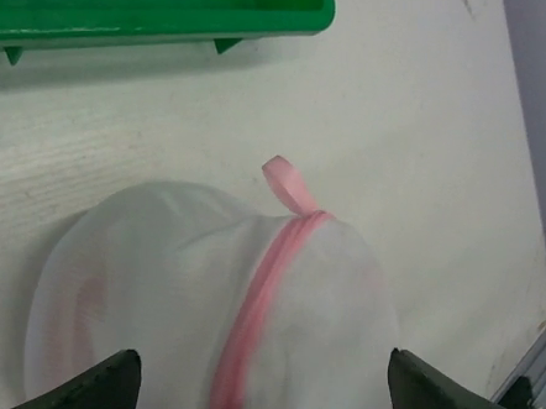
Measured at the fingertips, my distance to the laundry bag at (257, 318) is 36 mm.
